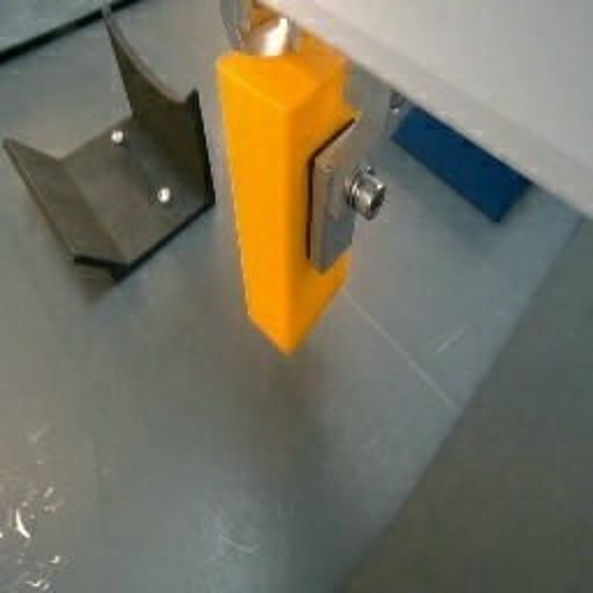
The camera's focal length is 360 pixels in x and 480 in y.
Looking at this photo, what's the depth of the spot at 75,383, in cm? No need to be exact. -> Around 22 cm.
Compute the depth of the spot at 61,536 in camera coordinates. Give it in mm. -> Around 187 mm.
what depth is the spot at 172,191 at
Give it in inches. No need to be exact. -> Around 11 in.
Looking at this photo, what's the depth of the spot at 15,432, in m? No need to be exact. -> Around 0.21 m.
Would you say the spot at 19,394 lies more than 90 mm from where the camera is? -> Yes.
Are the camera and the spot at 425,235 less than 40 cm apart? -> Yes.
